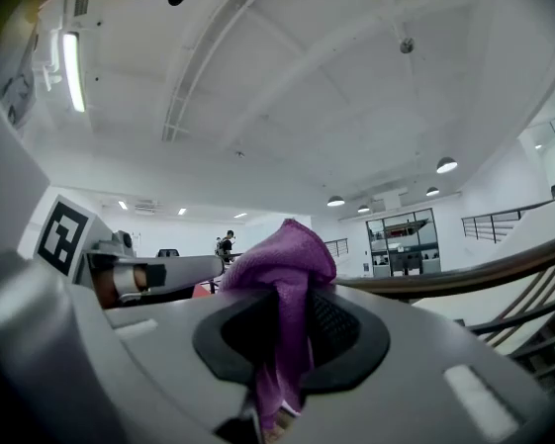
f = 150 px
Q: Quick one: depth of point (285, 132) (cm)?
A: 294.0 cm.
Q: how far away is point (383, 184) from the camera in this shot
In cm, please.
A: 504.5 cm.
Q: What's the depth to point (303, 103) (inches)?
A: 86.3 in.
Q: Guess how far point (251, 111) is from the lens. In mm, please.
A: 2217 mm.
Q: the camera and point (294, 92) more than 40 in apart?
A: Yes.
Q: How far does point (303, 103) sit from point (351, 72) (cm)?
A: 100.4 cm.
